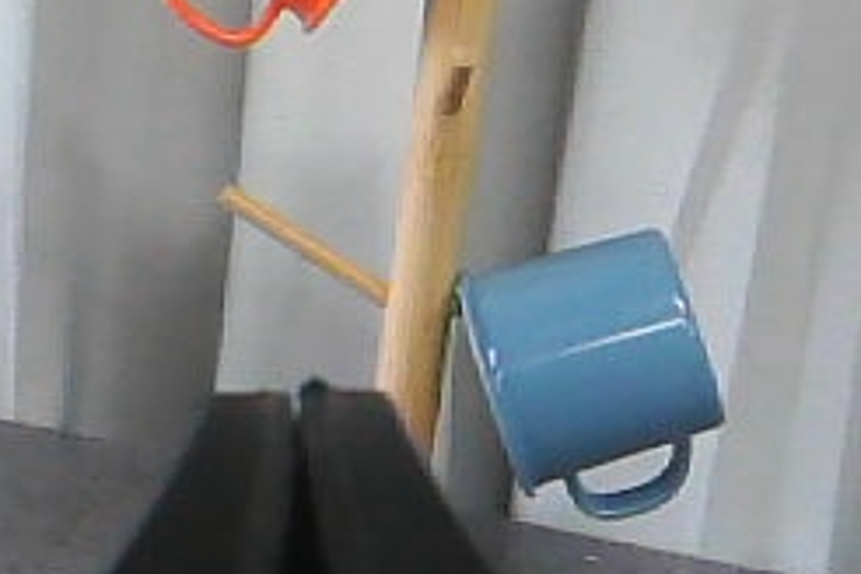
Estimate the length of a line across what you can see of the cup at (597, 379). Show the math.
True size ≈ 6.7 cm
Edges: (495, 412), (702, 347)
Size in the image = √((702 - 495)² + (412 - 347)²) = 217 px
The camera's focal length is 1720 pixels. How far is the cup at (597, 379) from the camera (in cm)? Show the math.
Distance = focal length × true size / size in the image = 1720 × 6.7 / 217 = 53.1 cm
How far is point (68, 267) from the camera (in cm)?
75.7
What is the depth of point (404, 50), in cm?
69.7
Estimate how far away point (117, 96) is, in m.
0.748
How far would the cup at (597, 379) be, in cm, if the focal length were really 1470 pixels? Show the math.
Distance = focal length × true size / size in the image = 1470 × 6.7 / 217 = 45.4 cm
